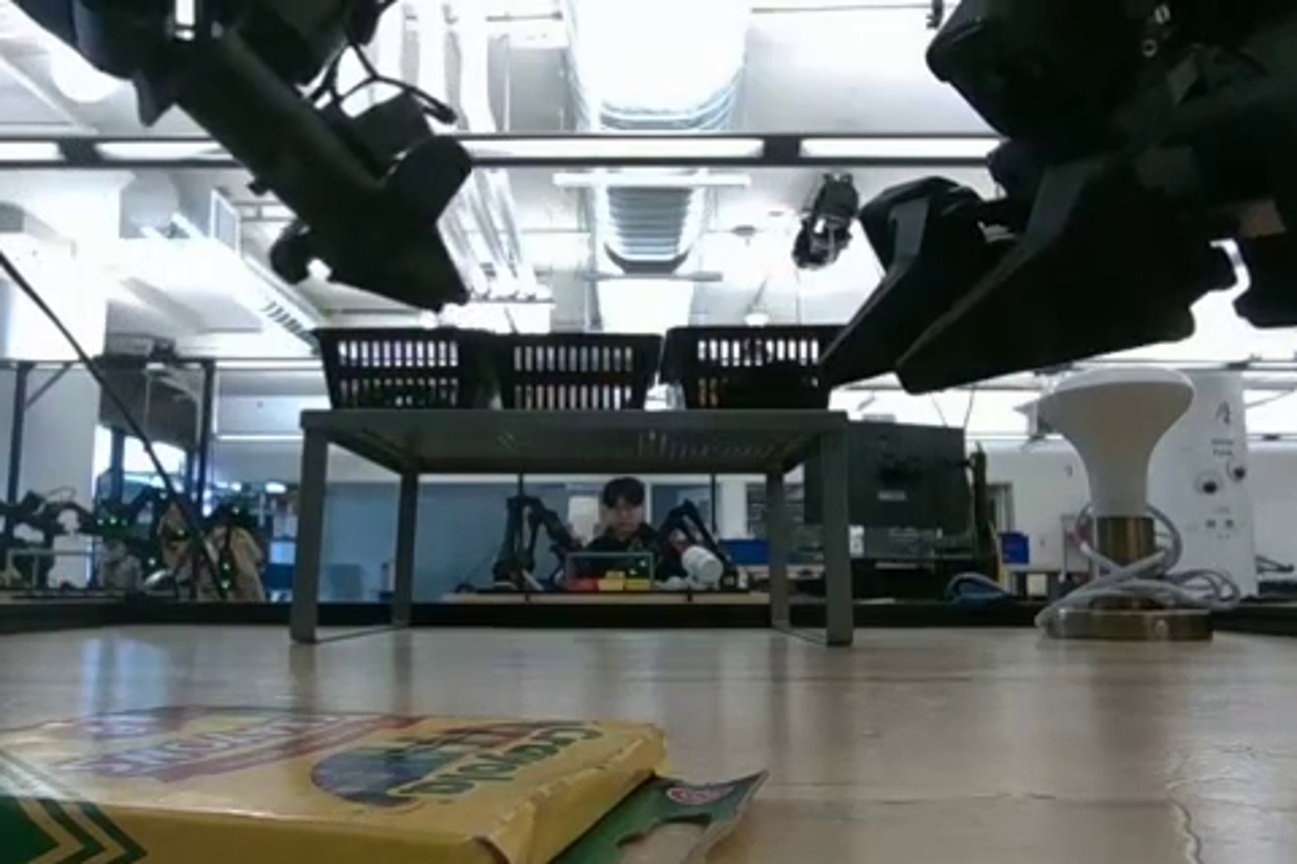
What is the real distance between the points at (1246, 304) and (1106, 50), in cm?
8.6
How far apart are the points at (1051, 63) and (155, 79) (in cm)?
44.1
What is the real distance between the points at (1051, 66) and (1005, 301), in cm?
7.9
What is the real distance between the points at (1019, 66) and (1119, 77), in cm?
2.9
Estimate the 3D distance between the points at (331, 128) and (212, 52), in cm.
7.2
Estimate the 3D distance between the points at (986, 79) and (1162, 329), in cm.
10.4
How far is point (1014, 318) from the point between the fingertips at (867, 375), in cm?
4.7
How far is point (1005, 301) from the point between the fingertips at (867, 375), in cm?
4.7
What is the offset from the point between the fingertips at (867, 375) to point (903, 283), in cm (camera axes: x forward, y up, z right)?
2.8, 3.6, 2.0
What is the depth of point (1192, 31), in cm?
34.9
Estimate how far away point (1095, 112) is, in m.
0.28
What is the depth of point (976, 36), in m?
0.28
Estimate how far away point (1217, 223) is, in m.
0.24
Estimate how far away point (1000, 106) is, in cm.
30.1
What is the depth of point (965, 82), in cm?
30.1
